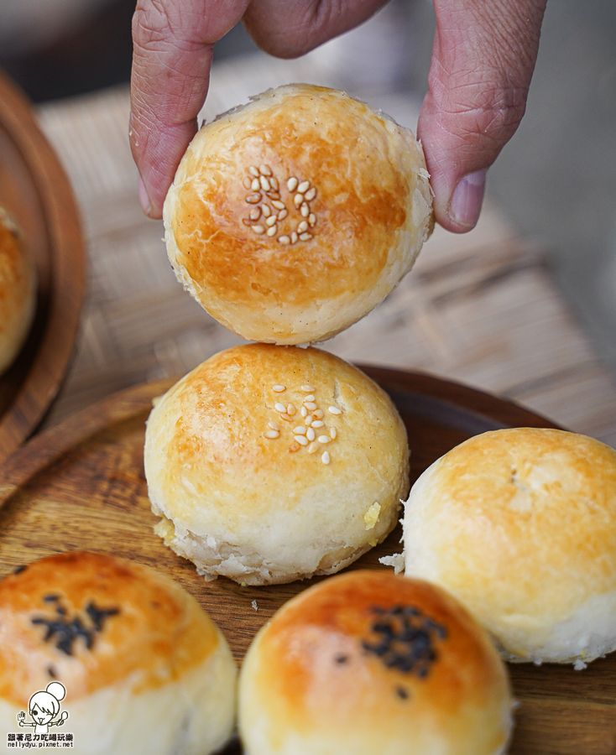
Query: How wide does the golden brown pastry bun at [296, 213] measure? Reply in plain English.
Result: Measured across, the golden brown pastry bun at [296, 213] comes to 50 millimetres.
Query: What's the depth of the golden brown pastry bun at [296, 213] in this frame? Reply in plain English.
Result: The range from the camera to the golden brown pastry bun at [296, 213] is 203 millimetres.
